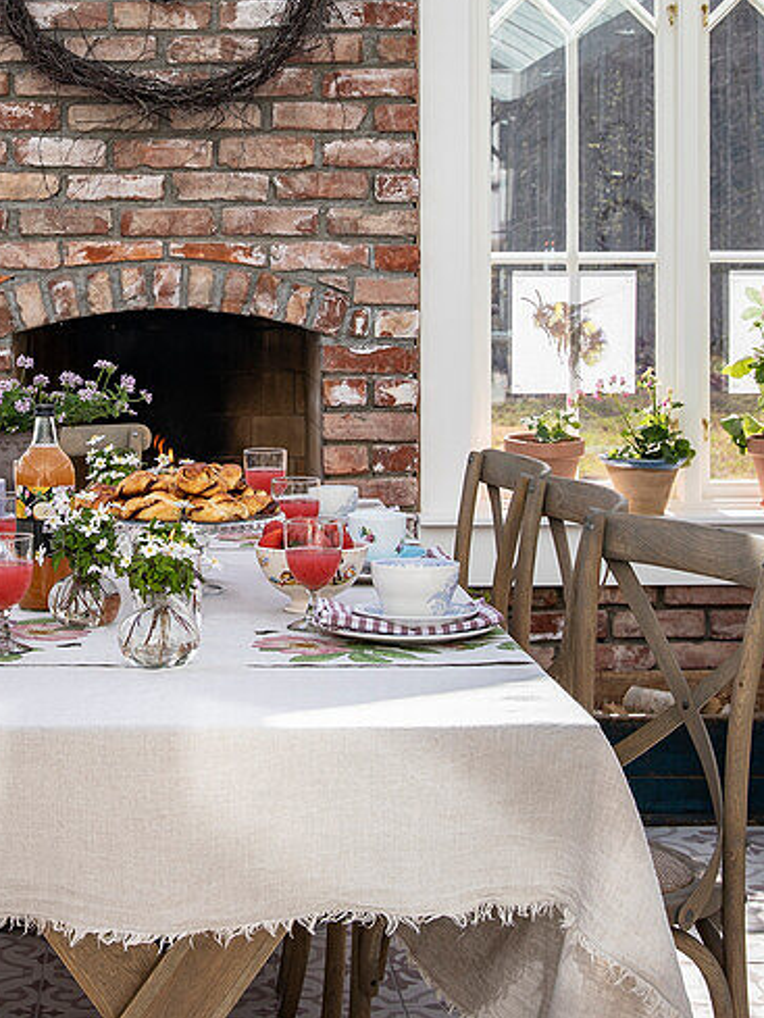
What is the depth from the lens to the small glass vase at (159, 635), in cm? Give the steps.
Opposite edges: (118, 632), (200, 632)
Physical span across the line of sight ≈ 10.9 cm
Span in pixels = 200 - 118 = 82 px
Focal length ≈ 1870 px
Distance = focal length × physical span / span in pixels = 1870 × 10.9 / 82 = 248.6 cm
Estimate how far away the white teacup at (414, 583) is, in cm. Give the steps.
Opposite edges: (372, 582), (457, 582)
Physical span across the line of sight ≈ 12.2 cm
Span in pixels = 457 - 372 = 85 px
Distance = focal length × physical span / span in pixels = 1870 × 12.2 / 85 = 268.4 cm
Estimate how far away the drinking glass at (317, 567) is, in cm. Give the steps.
Opposite edges: (302, 518), (309, 622)
Physical span across the line of sight ≈ 15.1 cm
Span in pixels = √((309 - 302)² + (622 - 518)²) = 104 px
Distance = focal length × physical span / span in pixels = 1870 × 15.1 / 104 = 271.5 cm
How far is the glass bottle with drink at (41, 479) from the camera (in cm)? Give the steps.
Opposite edges: (45, 413), (45, 609)
Physical span across the line of sight ≈ 32.4 cm
Span in pixels = 609 - 413 = 196 px
Distance = focal length × physical span / span in pixels = 1870 × 32.4 / 196 = 309.1 cm
